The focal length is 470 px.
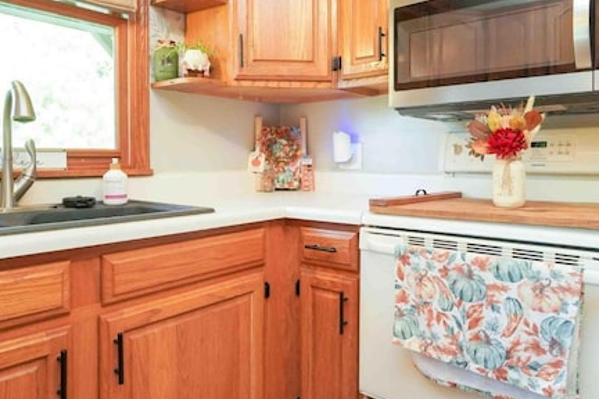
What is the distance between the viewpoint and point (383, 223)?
1.34 m

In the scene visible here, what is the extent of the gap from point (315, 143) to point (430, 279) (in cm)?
122

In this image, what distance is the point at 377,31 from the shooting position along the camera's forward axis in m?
1.67

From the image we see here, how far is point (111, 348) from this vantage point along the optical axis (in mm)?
1214

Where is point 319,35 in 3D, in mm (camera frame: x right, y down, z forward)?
(82, -646, 1810)

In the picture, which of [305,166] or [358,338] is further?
[305,166]

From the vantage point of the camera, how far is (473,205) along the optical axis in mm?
1356

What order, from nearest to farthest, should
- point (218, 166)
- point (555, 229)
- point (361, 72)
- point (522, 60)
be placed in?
1. point (555, 229)
2. point (522, 60)
3. point (361, 72)
4. point (218, 166)

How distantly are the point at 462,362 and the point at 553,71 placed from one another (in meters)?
0.82

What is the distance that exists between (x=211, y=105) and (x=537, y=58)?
135 centimetres

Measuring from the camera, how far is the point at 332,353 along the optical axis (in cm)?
155

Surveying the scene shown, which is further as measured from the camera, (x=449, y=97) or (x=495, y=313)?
(x=449, y=97)

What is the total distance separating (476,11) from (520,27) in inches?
5.7

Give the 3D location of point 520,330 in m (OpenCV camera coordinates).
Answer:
(0.50, 0.30, 1.02)

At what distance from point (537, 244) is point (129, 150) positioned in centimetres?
146

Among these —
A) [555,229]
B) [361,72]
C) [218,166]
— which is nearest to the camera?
[555,229]

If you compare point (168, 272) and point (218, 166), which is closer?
point (168, 272)

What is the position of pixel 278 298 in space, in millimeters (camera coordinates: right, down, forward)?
(-70, 342, 1627)

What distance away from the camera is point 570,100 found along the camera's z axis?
127cm

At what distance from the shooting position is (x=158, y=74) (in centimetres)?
185

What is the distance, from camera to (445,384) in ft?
3.88

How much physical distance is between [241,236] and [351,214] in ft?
1.17

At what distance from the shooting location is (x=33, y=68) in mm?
1645
